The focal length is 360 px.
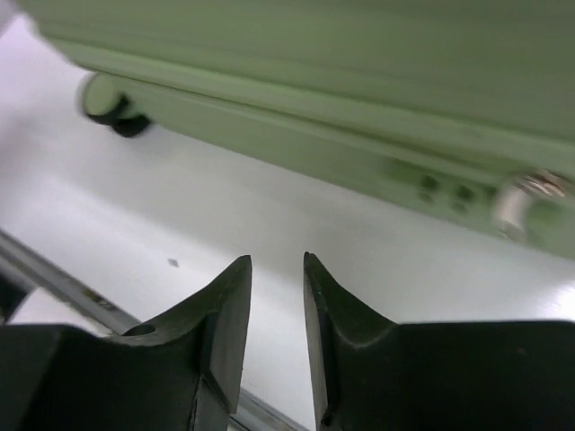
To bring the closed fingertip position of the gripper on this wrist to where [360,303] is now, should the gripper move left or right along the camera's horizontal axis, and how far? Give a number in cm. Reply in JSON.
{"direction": "right", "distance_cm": 2.3}

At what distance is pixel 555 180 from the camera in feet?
0.500

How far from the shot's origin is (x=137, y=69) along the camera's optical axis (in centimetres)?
21.8

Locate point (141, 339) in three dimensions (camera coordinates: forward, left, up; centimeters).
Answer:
(6.3, 2.8, -2.3)

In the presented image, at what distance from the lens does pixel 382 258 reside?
25.7 cm

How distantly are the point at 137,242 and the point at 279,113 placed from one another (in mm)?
191

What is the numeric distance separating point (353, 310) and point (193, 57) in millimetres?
163

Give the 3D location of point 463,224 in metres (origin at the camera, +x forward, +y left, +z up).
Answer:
(0.244, -0.119, -0.007)

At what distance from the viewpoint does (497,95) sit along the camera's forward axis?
127mm

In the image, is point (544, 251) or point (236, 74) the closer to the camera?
point (236, 74)

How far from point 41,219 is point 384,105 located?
0.356 m

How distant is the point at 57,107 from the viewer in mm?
407

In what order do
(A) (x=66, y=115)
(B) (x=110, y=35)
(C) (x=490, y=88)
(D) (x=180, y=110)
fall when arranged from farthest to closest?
(A) (x=66, y=115) → (D) (x=180, y=110) → (B) (x=110, y=35) → (C) (x=490, y=88)

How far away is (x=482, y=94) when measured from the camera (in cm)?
13.0

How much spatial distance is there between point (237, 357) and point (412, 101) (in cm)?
12.1

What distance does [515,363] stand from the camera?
2.9 centimetres

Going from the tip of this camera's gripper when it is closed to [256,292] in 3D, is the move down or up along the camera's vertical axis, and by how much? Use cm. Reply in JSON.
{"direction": "down", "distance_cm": 4.1}

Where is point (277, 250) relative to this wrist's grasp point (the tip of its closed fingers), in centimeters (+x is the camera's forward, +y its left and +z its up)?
(12.8, 0.7, -1.0)

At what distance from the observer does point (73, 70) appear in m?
0.427

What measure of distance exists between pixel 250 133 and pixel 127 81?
10.3cm

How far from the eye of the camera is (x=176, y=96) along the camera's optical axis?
0.246 metres

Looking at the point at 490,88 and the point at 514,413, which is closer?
the point at 514,413

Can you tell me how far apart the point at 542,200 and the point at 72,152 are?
0.419 metres

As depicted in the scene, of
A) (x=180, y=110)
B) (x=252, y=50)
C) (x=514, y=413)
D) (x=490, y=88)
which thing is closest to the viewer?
(x=514, y=413)

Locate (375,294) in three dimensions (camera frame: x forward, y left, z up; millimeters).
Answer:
(248, -59, -58)

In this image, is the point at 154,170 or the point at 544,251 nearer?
the point at 544,251

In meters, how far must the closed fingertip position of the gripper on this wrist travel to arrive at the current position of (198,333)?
0.081
